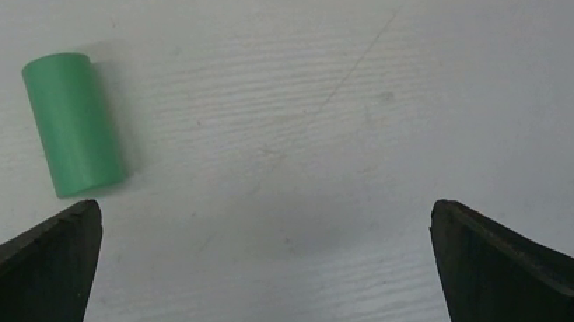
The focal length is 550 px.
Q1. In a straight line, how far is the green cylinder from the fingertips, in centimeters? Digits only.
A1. 11.5

